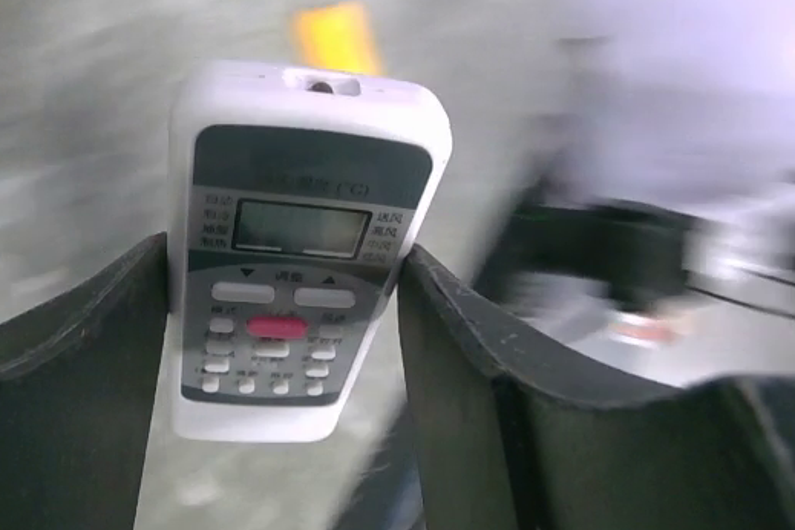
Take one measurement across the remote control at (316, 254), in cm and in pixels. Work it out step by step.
True span ~ 5.1 cm
Edge pixels: (169, 249), (405, 258)
Apparent span = sqrt((405 - 169)**2 + (258 - 249)**2) = 236 px
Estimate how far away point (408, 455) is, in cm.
46.8
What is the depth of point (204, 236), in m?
0.12
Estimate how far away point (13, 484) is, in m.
0.07
